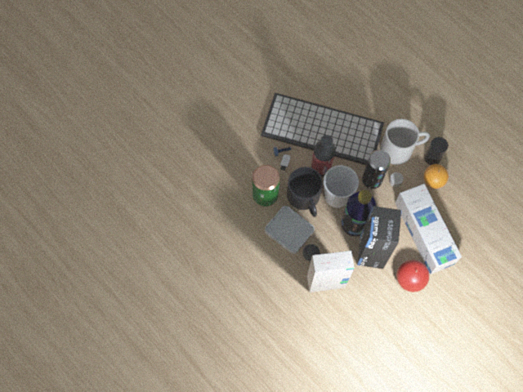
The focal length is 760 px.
Operator: Tell me the distance from the viewpoint to the mug at (401, 138).
Robot: about 6.5 ft
Operator: Distance of the spot at pixel (330, 288) from the lens?
Robot: about 6.0 ft
Operator: Depth reading at the bottle at (357, 212)?
Robot: about 5.8 ft
